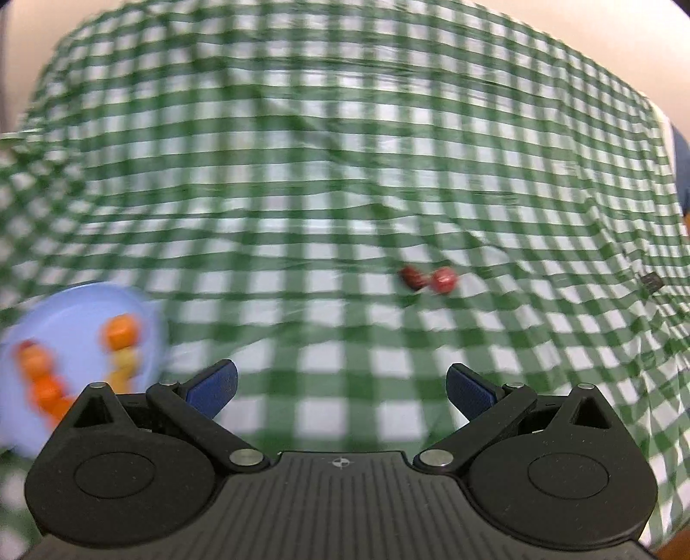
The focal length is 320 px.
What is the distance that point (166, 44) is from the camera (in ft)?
1.266

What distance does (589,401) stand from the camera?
0.227 feet

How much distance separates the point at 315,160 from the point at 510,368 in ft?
1.345

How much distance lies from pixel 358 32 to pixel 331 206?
0.329 metres

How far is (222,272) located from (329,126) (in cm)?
30.0

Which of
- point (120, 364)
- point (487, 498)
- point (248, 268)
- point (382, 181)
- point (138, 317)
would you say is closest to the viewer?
point (487, 498)

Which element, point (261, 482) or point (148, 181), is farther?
point (148, 181)

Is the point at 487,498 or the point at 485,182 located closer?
the point at 487,498

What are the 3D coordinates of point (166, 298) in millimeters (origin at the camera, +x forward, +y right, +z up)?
(310, -190, -12)

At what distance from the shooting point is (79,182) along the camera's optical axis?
41.4cm

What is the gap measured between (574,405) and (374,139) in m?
0.508

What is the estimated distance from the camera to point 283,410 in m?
0.225

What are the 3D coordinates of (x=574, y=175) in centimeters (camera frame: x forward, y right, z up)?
(51.6, 48.4, 23.6)

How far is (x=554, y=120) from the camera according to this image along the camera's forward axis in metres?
0.506

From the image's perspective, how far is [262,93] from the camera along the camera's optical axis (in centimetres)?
44.7

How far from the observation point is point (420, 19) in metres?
0.430

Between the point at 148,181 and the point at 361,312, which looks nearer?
the point at 361,312

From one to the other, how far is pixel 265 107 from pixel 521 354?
50.6 cm

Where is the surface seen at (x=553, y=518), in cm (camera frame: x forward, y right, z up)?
(3.3, 3.4, -3.7)

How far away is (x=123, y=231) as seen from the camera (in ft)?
1.289

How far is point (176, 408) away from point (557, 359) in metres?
0.355

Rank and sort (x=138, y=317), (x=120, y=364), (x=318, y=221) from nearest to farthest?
(x=120, y=364) → (x=138, y=317) → (x=318, y=221)

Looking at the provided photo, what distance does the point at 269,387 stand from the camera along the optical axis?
24.1 centimetres
